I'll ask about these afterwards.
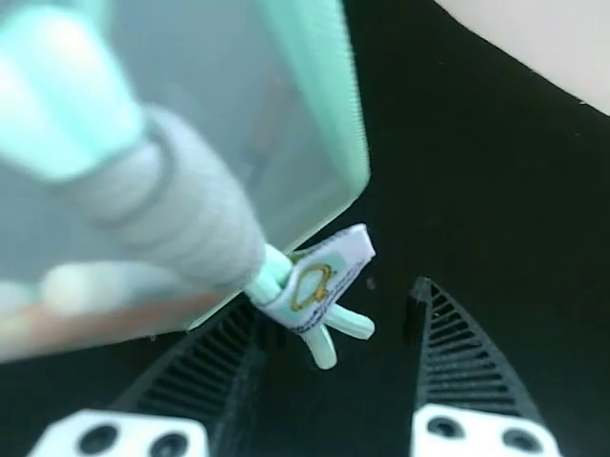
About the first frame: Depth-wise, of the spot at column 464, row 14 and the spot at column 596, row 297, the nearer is the spot at column 596, row 297.
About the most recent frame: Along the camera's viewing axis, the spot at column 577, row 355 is 24.4cm out.
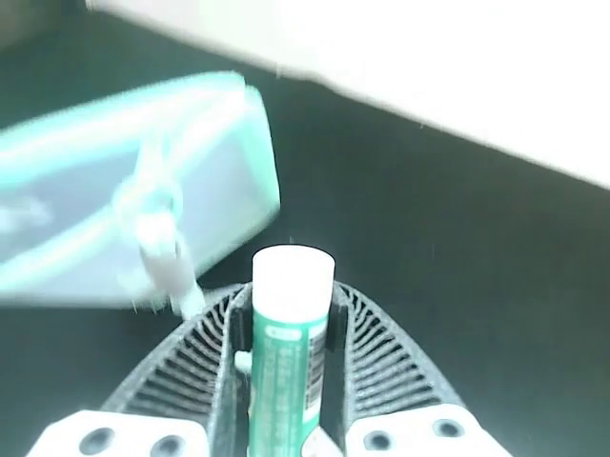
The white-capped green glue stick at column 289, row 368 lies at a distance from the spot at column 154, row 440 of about 5.5cm.
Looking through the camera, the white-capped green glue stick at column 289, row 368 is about 12.3cm away.
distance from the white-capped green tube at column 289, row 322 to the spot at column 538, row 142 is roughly 41.1cm
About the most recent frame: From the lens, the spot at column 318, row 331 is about 12.4cm away.
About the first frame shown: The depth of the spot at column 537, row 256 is 26.7cm.
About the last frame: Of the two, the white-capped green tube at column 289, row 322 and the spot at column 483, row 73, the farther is the spot at column 483, row 73.
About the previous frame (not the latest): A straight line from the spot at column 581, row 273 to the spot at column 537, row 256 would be 2.7cm long.
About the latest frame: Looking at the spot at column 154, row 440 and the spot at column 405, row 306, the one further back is the spot at column 405, row 306.
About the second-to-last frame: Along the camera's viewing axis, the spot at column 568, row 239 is 27.1cm out.
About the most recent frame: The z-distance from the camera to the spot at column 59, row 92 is 54.6cm.
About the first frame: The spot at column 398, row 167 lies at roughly 29.2cm from the camera.
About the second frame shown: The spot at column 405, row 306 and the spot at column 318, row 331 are 23.8cm apart.
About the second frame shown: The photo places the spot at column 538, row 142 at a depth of 43.5cm.
